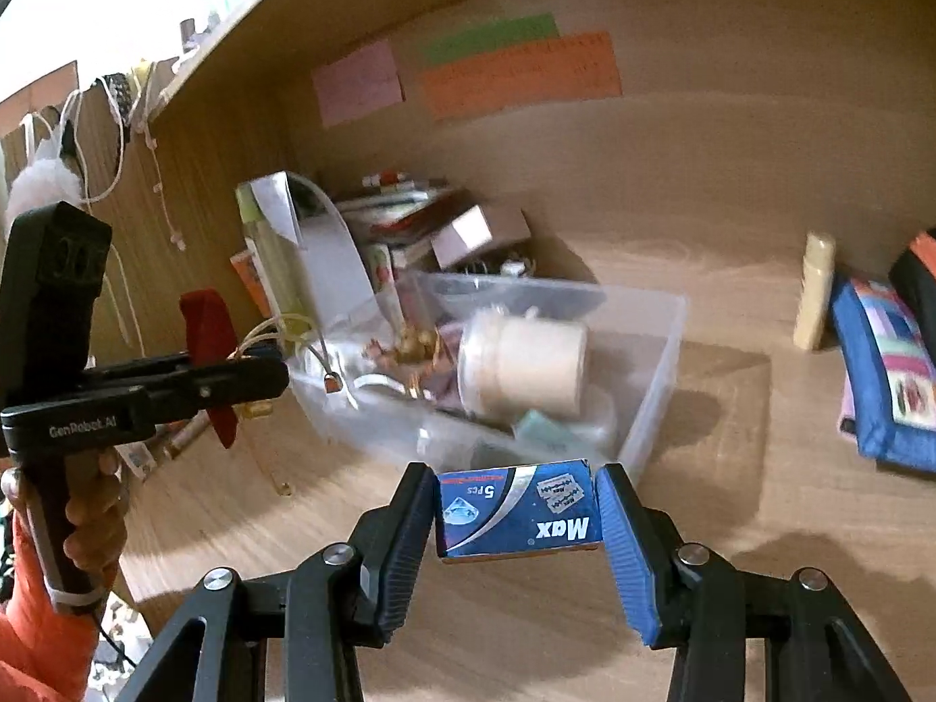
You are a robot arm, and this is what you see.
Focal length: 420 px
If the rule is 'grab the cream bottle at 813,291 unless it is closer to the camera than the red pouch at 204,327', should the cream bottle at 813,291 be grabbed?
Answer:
yes
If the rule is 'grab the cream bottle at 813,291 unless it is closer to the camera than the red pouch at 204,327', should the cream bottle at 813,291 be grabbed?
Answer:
yes
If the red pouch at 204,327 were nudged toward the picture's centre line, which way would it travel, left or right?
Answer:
right
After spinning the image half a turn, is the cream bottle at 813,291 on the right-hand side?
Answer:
no
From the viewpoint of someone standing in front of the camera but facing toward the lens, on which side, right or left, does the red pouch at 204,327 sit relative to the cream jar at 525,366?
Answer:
right
